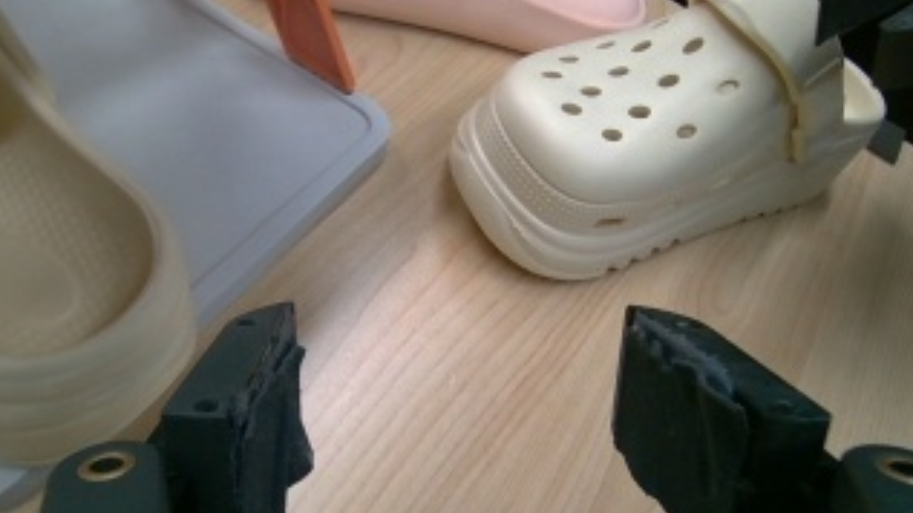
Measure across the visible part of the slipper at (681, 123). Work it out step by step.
Physical span ≈ 16.4 cm
Endpoints: (468, 200), (851, 63)
Span in pixels = √((851 − 468)² + (200 − 63)²) = 407 px
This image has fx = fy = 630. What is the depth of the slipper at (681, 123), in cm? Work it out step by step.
Depth = focal length × physical span / span in pixels = 630 × 16.4 / 407 = 25.4 cm
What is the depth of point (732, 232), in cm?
33.3
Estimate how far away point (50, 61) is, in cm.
27.3
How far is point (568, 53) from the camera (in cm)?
27.7
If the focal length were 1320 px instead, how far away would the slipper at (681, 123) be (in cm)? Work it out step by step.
Depth = focal length × physical span / span in pixels = 1320 × 16.4 / 407 = 53.2 cm
